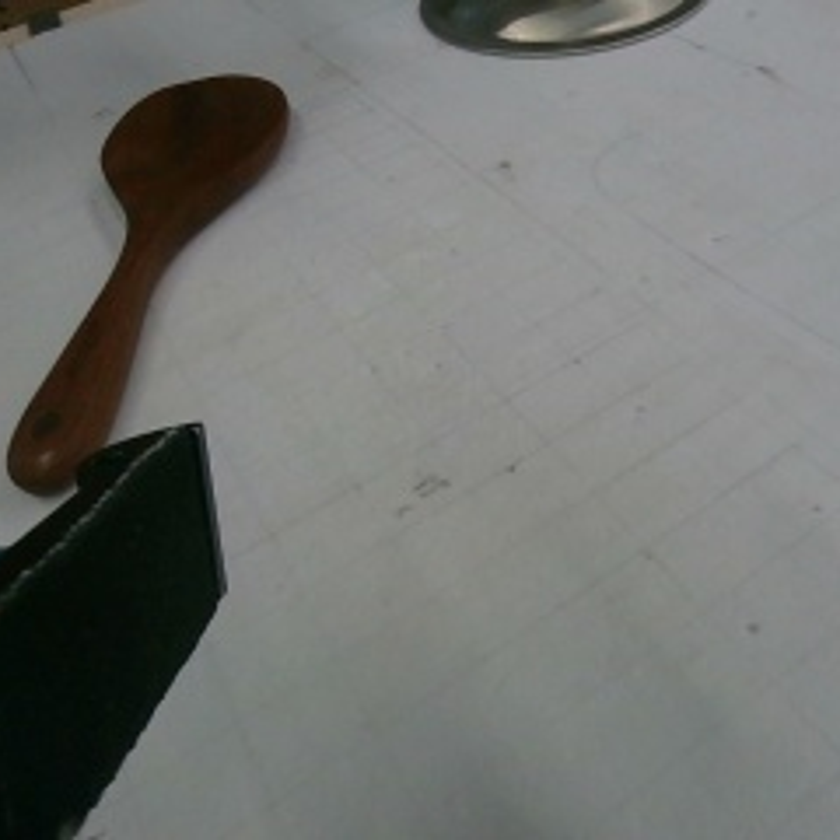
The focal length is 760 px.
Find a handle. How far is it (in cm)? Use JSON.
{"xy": [68, 421], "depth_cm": 20.8}
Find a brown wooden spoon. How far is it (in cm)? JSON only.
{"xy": [194, 138], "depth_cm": 30.7}
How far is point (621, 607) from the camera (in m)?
0.17
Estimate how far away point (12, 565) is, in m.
0.06
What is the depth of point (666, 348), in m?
0.22
